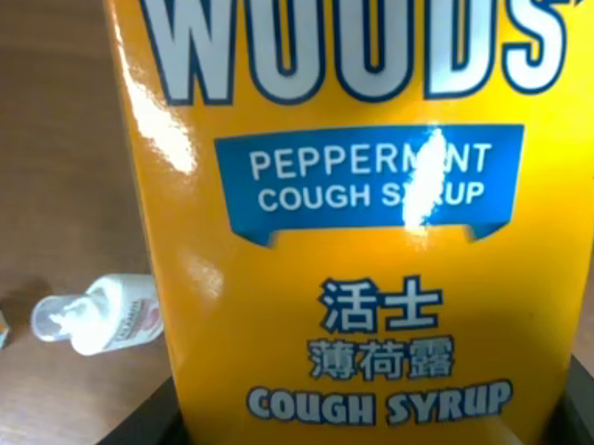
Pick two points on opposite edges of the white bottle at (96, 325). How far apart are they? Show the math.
Real size ~ 4.9 cm
Opposite edges: (89, 288), (102, 351)
Size in pixels = sqrt((102 - 89)**2 + (351 - 288)**2) = 64 px
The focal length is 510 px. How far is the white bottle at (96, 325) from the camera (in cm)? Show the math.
Distance from the camera = focal length * real size / size in pixels = 510 * 4.9 / 64 = 39.0 cm
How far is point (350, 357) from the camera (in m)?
0.064
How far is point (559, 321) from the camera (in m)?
0.066
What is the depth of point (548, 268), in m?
0.063
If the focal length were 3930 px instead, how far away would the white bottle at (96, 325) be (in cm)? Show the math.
Distance from the camera = focal length * real size / size in pixels = 3930 * 4.9 / 64 = 300.9 cm
